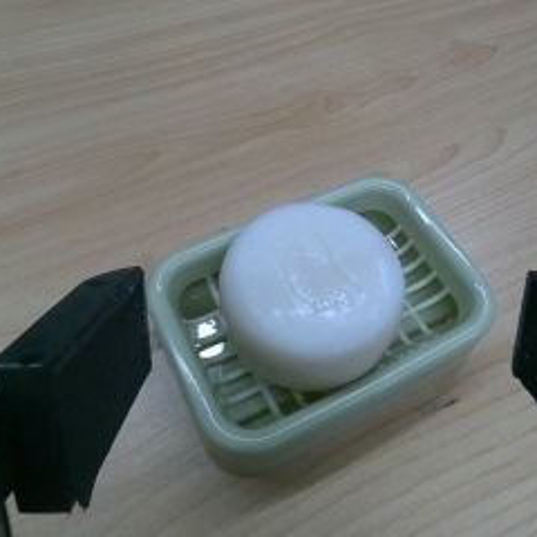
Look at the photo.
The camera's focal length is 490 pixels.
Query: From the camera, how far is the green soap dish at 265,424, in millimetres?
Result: About 173mm
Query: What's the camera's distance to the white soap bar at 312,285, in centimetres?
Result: About 16.2cm
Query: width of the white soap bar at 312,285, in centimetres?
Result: About 6.2cm
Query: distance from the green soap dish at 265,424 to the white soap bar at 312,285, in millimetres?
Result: About 54mm
